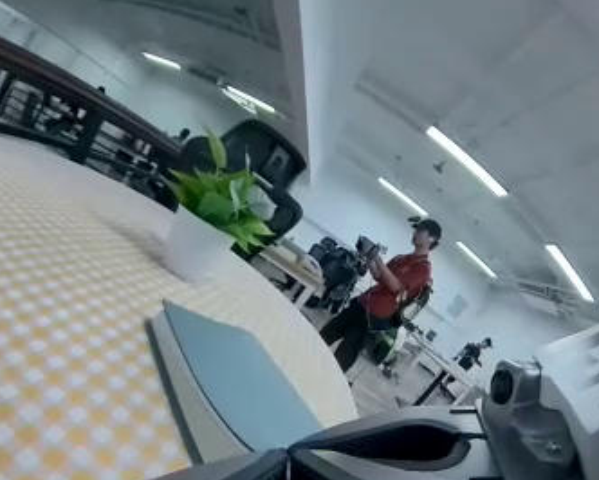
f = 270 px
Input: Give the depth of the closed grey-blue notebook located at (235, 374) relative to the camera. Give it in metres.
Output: 0.230 metres
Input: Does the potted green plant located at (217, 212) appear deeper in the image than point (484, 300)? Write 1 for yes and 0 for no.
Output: 0
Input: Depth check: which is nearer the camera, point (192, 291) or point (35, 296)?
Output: Point (35, 296)
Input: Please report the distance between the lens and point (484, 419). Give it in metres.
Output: 0.108 metres
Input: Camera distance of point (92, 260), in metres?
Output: 0.281 metres
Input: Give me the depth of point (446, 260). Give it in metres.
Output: 5.418 metres
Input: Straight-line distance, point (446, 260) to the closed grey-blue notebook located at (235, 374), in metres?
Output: 6.069 metres
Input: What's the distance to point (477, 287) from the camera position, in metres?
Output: 5.319 metres
